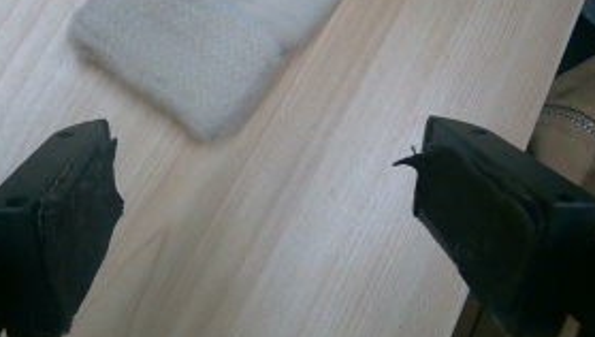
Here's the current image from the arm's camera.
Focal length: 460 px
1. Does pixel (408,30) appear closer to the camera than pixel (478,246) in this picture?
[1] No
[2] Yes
[1] No
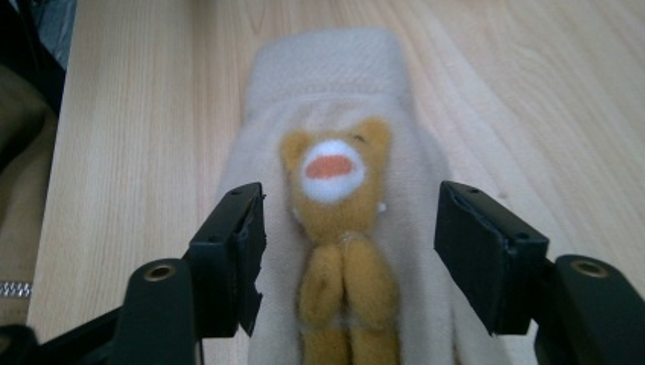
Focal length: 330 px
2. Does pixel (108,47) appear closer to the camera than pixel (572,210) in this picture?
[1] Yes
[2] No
[2] No
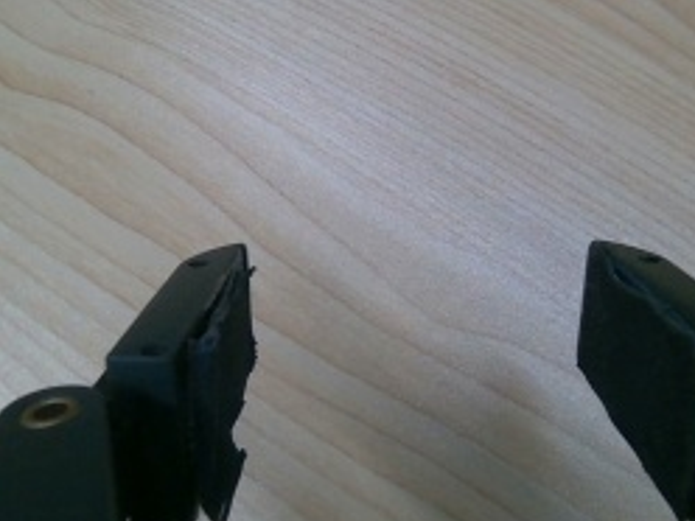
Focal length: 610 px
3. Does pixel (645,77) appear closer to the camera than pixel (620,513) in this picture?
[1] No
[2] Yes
[1] No
